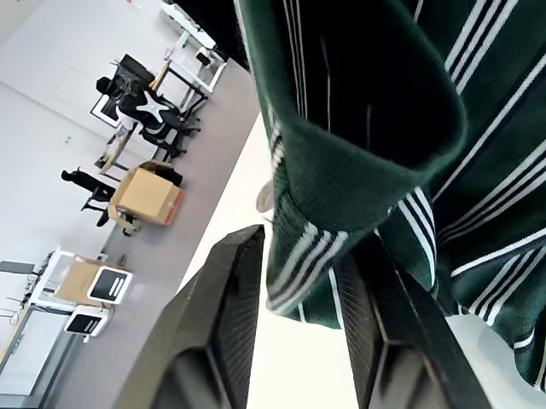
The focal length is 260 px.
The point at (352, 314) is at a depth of 7 centimetres.
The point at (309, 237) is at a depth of 6 centimetres.
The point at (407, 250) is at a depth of 9 centimetres.
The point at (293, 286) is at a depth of 7 centimetres.
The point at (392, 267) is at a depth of 7 centimetres.
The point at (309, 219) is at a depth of 6 centimetres.
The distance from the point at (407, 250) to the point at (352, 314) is 3 centimetres.
